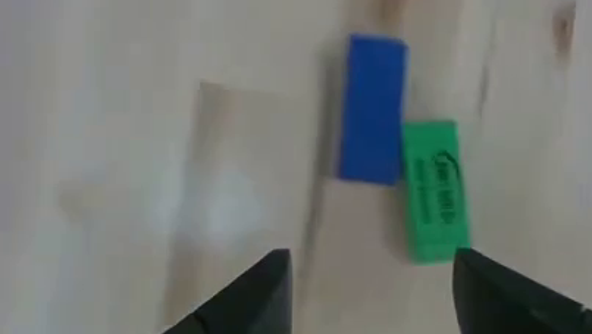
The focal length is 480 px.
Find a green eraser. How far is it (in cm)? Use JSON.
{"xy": [432, 190], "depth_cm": 16.5}
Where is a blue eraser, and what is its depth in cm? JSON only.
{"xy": [373, 111], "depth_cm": 16.4}
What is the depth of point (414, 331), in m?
0.167
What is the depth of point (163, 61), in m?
0.164
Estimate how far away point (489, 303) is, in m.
0.087
